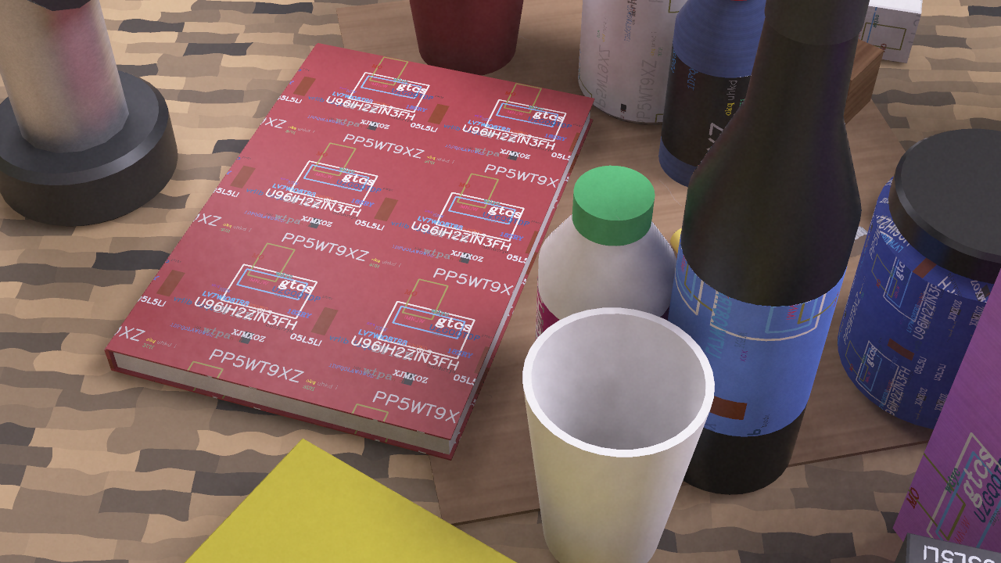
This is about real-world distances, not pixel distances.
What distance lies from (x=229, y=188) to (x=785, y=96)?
1.054 ft

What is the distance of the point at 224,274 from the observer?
23.21 inches

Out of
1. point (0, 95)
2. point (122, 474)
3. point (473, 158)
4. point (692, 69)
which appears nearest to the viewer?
point (122, 474)

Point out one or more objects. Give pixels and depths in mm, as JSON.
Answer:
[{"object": "bottle", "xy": [770, 242], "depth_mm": 424}]

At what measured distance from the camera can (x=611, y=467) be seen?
1.406 ft

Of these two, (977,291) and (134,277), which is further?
(134,277)

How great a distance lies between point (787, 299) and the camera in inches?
17.35

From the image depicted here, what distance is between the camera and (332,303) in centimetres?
57.7

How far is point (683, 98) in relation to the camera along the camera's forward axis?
2.035 ft

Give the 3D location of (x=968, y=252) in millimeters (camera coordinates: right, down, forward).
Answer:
(174, -11, 477)

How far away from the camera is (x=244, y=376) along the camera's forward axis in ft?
1.799

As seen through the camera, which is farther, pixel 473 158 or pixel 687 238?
pixel 473 158

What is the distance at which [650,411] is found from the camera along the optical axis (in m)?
0.491

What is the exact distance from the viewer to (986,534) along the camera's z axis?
0.458 m

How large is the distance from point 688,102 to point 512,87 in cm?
10.9

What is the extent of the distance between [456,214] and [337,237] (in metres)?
0.058

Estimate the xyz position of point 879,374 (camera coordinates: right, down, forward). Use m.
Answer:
(0.160, 0.039, 0.540)

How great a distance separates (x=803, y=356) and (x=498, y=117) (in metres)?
0.255
